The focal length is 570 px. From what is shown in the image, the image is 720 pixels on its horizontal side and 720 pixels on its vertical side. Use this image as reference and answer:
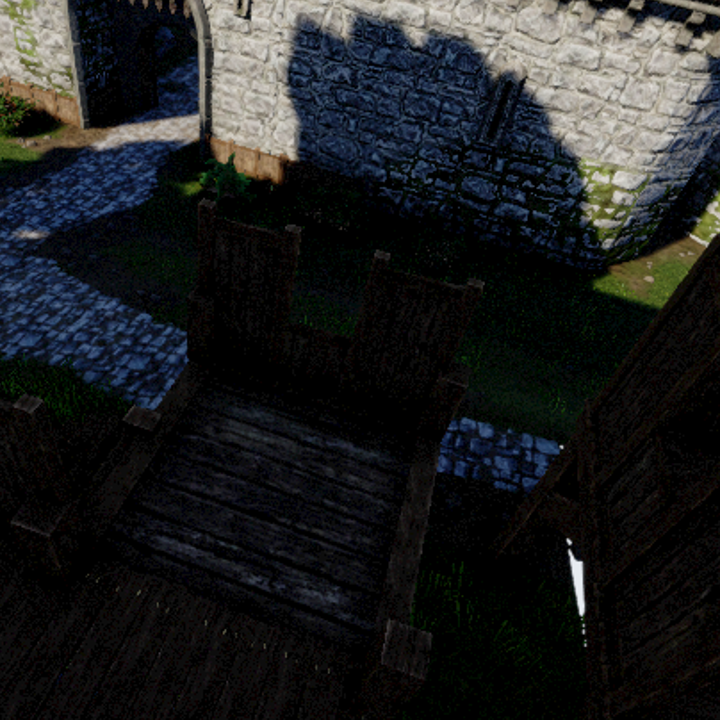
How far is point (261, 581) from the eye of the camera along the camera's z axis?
5.51 metres

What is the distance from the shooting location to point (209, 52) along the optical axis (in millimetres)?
18071

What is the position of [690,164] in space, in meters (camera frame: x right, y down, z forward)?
(10.46, -6.26, 18.80)

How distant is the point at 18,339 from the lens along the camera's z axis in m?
12.6

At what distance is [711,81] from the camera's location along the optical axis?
1616 centimetres

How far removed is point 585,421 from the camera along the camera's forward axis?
640 cm

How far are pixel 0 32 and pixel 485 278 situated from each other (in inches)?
763

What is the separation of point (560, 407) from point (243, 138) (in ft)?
46.4

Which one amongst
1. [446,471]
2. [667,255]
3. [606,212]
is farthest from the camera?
[667,255]

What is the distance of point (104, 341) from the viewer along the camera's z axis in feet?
41.4

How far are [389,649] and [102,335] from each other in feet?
35.5

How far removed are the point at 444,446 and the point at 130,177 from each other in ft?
49.7

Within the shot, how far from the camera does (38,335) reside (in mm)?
12675

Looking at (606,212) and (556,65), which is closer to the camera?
(556,65)

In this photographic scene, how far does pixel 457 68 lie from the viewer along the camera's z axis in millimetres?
16982

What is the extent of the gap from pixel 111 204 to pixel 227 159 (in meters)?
4.74

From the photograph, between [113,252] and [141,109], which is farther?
[141,109]

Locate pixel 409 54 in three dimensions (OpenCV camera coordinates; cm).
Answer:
(141, -921, 1699)

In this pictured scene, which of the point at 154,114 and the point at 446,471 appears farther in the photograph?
the point at 154,114

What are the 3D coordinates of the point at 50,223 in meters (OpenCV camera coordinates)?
(-9.44, -4.15, 16.57)

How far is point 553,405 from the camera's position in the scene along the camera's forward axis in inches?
530

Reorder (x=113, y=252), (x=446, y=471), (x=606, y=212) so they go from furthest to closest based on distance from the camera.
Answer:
(x=606, y=212) > (x=113, y=252) > (x=446, y=471)

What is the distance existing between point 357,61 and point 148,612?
17.0 metres
